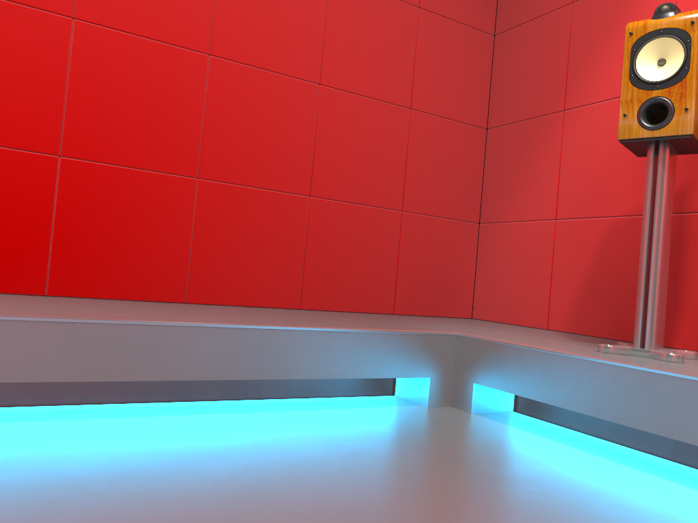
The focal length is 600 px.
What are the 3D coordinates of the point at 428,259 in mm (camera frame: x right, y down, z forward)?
(394, -8, 3001)

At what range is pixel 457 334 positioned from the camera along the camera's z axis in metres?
2.06

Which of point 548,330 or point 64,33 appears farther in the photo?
point 548,330

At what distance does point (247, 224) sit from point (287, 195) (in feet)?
0.73

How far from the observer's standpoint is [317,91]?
2.67 m

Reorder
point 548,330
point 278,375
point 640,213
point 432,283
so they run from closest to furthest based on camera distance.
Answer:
point 278,375 < point 640,213 < point 548,330 < point 432,283

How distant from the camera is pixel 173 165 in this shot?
2.36m

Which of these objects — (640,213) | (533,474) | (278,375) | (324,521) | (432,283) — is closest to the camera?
(324,521)

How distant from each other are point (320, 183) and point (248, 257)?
0.47 metres

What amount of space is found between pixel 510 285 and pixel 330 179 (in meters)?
1.02

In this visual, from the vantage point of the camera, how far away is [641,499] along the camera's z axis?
1.25 metres

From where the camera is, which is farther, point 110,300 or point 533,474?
point 110,300

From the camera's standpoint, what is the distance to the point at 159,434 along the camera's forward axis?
1.42m

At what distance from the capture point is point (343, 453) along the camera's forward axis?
140cm

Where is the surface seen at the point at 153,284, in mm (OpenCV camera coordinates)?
(-752, 91, 2327)

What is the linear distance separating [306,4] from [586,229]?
1.56 m

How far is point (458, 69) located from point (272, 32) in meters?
1.02

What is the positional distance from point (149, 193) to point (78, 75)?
18.9 inches

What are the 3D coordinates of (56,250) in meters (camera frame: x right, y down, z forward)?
(-1.04, -0.04, 2.15)

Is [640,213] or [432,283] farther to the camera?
[432,283]

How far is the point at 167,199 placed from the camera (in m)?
2.35

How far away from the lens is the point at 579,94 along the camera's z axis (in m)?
2.68

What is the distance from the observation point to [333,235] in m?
2.73
